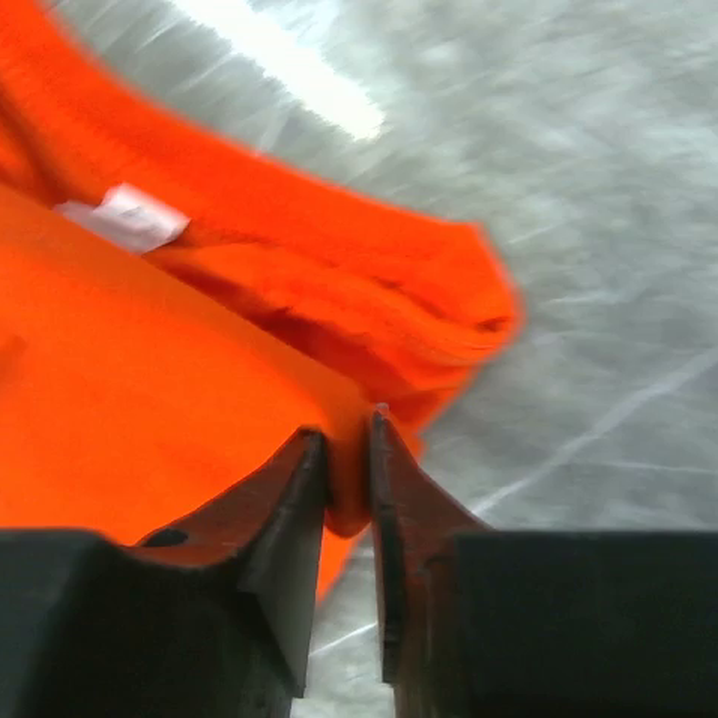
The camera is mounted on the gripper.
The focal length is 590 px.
If the hand keeps moving straight where it points, how far until the fingertips are level with the cloth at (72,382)?
(A) 0.034 m
(B) 0.019 m
(C) 0.006 m
(D) 0.010 m
Answer:
A
does the gripper need to shift left to line up with the cloth
(A) No
(B) Yes
Answer:
B
